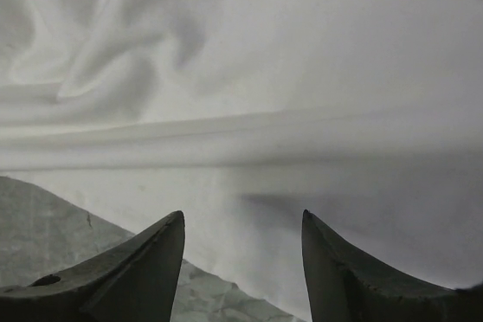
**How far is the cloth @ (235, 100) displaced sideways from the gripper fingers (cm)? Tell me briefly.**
I'd say 0.3 centimetres to the left.

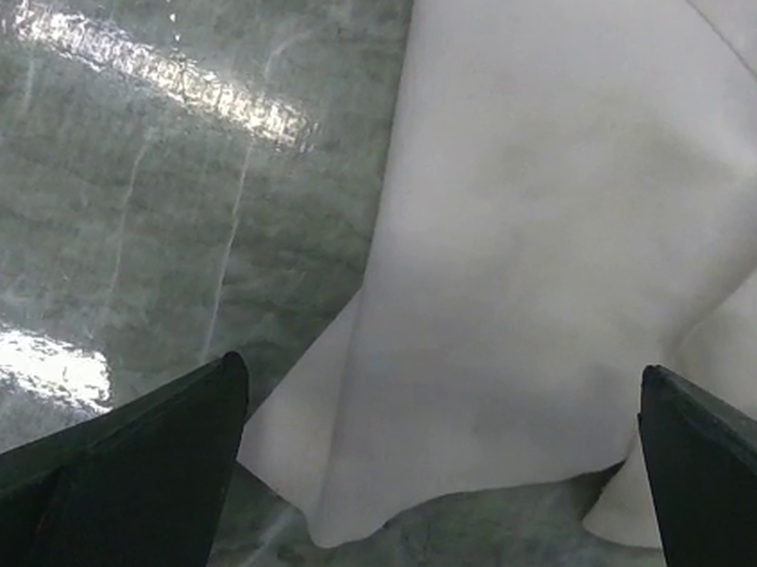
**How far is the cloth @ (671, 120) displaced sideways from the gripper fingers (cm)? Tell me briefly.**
I'd say 5.4 centimetres to the right.

